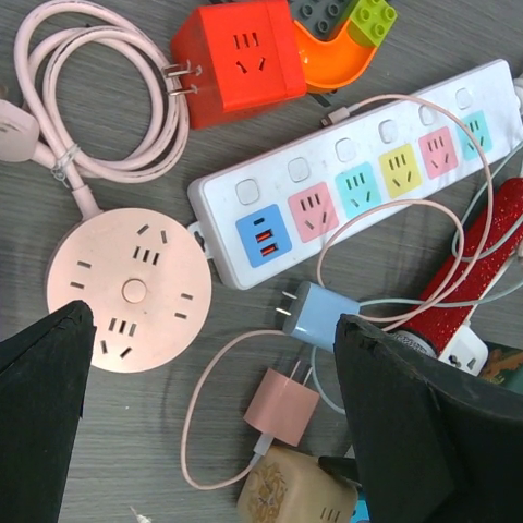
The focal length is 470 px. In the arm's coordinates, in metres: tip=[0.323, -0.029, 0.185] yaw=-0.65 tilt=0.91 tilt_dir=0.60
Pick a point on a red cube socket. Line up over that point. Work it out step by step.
Red cube socket: pixel (235, 46)
Going straight down, the gripper lands at: (125, 288)
Gap right in the image ≈ 0.055 m
Gap up in the image ≈ 0.140 m
Image right, in the arm's axes = (cos(yaw), sin(yaw)) = (cos(-0.65), sin(-0.65)) = (0.796, -0.605)
Image up, in the arm's axes = (-sin(yaw), cos(yaw)) = (0.605, 0.796)
Move = gap right * image right + gap up * image up = 0.055 * (0.796, -0.605) + 0.140 * (0.605, 0.796) = (0.128, 0.078) m
Goal = tip + move = (0.323, -0.029) + (0.128, 0.078) = (0.451, 0.049) m
Length of the move = sqrt(0.128^2 + 0.078^2) = 0.150 m
Already lined up (within 0.02 m)? 0.150 >= 0.02, so no
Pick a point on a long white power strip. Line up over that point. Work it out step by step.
Long white power strip: pixel (396, 153)
Going straight down, the gripper lands at: (125, 288)
Gap right in the image ≈ 0.201 m
Gap up in the image ≈ 0.098 m
Image right, in the arm's axes = (cos(yaw), sin(yaw)) = (cos(-0.65), sin(-0.65)) = (0.796, -0.605)
Image up, in the arm's axes = (-sin(yaw), cos(yaw)) = (0.605, 0.796)
Move = gap right * image right + gap up * image up = 0.201 * (0.796, -0.605) + 0.098 * (0.605, 0.796) = (0.219, -0.044) m
Goal = tip + move = (0.323, -0.029) + (0.219, -0.044) = (0.542, -0.073) m
Length of the move = sqrt(0.219^2 + (-0.044)^2) = 0.223 m
Already lined up (within 0.02 m)? 0.223 >= 0.02, so no
